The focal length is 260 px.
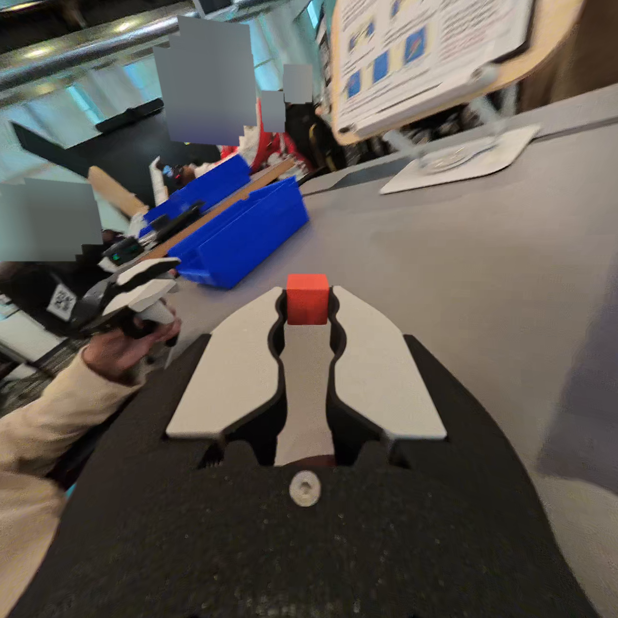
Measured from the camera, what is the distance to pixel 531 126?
0.440 metres

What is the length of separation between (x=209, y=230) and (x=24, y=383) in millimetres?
4310

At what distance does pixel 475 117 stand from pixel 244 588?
12.508 feet

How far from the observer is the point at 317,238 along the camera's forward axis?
1.708 feet

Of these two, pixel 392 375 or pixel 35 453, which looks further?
pixel 35 453

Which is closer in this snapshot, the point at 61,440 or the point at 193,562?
the point at 193,562

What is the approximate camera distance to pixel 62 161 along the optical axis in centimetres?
107.2

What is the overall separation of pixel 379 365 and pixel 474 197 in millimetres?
391

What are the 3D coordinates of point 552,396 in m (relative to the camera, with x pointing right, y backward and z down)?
(0.143, -0.152, 0.051)

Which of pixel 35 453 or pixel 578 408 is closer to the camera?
pixel 578 408

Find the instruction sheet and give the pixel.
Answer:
(421, 57)

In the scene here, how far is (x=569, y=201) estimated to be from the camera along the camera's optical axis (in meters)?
0.268

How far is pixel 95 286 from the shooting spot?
1.136 feet

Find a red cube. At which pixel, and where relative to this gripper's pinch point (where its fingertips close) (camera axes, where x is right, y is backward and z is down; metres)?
[307,299], offset (0.000, 0.020, 0.005)

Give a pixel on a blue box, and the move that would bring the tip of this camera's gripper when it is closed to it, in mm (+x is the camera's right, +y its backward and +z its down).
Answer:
[247, 234], offset (-122, -377, -141)

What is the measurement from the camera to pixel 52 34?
123.28 inches

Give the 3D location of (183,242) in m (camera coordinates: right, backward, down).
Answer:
(-0.302, -0.626, -0.161)

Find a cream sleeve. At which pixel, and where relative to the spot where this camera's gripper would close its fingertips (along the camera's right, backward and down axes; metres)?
(43, 418), offset (-0.353, -0.202, 0.155)

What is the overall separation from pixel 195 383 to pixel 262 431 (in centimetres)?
2.4

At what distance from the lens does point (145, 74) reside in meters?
3.972

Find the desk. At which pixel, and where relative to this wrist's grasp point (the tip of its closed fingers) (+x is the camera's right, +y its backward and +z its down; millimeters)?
(451, 260), offset (156, -140, -43)

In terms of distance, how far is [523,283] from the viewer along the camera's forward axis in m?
0.219
